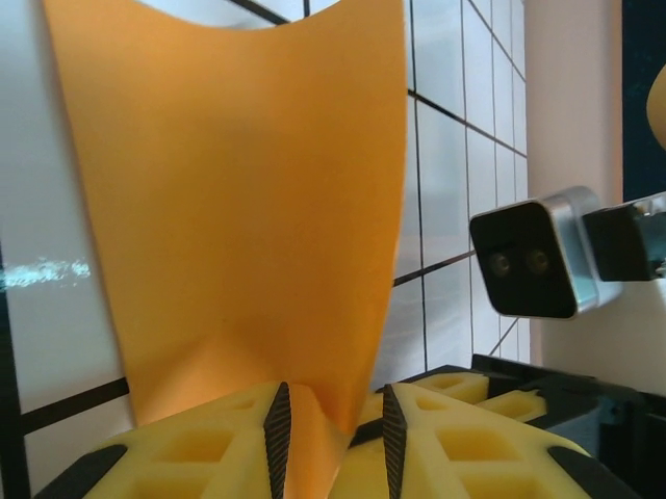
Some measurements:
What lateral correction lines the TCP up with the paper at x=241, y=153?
The side offset from the fingertips to the paper at x=241, y=153 works out to 1.1 inches to the left.

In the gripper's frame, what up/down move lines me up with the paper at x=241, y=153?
The TCP, moving up or down in gripper coordinates to center on the paper at x=241, y=153, needs to go 1.8 inches up.

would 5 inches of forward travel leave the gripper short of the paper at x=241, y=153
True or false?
False

